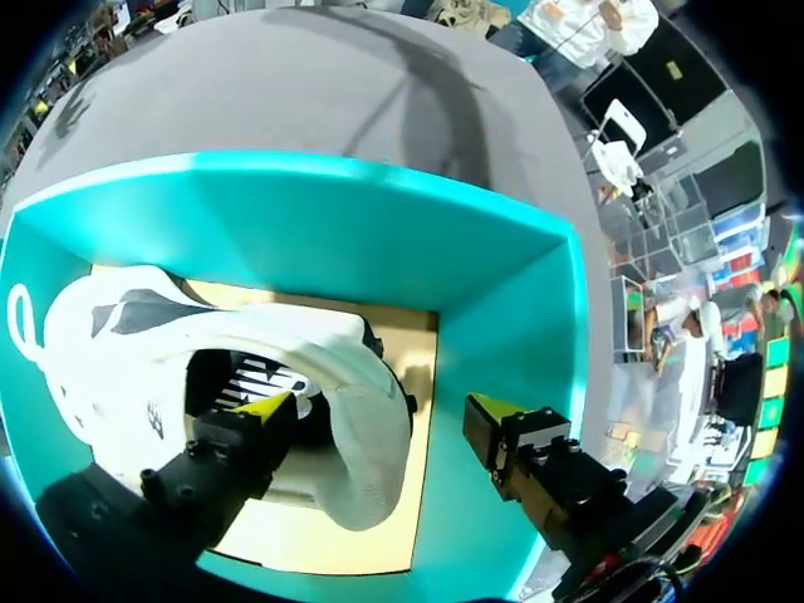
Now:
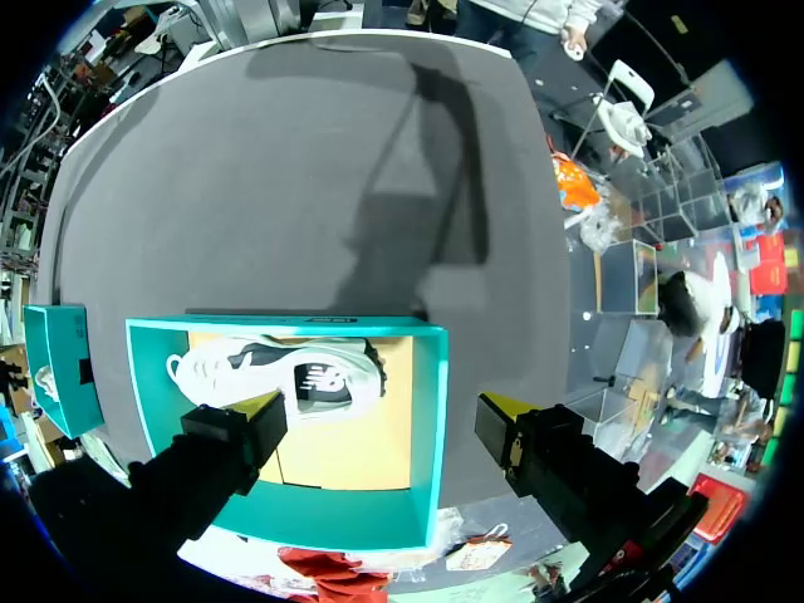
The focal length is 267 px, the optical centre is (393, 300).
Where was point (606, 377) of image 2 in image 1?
hidden
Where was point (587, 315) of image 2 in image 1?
hidden
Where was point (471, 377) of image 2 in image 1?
hidden
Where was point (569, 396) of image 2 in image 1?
hidden
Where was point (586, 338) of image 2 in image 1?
hidden
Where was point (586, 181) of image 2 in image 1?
hidden
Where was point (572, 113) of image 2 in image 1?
hidden
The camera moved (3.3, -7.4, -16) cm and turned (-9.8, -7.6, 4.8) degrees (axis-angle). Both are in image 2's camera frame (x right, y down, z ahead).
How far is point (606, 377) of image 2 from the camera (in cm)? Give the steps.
Match in image 1: hidden, so can't triangulate
Depth ≈ 128.5 cm
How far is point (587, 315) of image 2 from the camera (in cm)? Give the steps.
Match in image 1: hidden, so can't triangulate
Depth ≈ 125.6 cm
